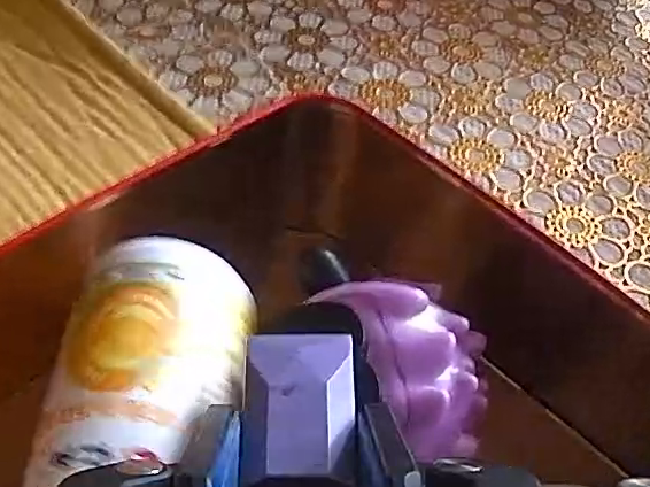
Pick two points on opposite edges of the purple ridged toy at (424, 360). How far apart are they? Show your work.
True span ≈ 4.4 cm
Edges: (372, 279), (478, 442)
Span in the image = sqrt((478 - 372)^2 + (442 - 279)^2) = 194 px
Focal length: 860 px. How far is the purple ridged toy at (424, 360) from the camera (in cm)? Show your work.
Depth = focal length * true span / span in the image = 860 * 4.4 / 194 = 19.5 cm
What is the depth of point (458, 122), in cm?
32.8
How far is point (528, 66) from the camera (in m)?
0.358
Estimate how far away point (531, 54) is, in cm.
36.3
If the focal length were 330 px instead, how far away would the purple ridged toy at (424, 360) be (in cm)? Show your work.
Depth = focal length * true span / span in the image = 330 * 4.4 / 194 = 7.5 cm
